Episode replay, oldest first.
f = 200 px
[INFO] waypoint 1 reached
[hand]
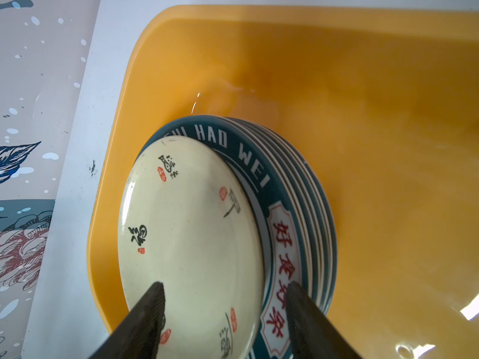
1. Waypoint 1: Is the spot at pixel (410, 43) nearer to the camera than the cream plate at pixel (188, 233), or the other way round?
The spot at pixel (410, 43).
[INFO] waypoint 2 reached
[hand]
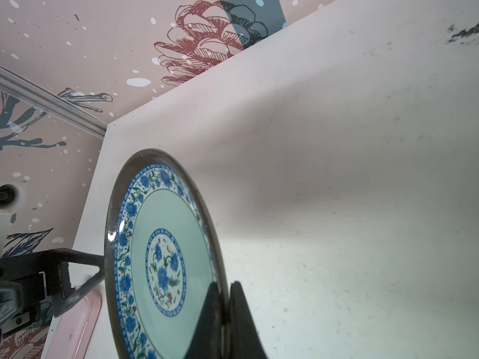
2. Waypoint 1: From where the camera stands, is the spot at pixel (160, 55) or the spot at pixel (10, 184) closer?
The spot at pixel (160, 55).
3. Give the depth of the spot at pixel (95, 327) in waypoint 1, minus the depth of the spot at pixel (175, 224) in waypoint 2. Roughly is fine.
206 mm.
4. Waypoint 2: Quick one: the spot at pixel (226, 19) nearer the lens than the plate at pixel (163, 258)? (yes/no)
No.
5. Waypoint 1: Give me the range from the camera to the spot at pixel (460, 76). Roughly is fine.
Around 78 mm.
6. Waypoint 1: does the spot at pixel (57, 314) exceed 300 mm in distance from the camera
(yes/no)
Yes.
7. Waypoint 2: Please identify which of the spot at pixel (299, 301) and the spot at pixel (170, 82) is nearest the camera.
The spot at pixel (299, 301).
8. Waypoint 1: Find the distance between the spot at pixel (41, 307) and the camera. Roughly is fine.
Around 509 mm.
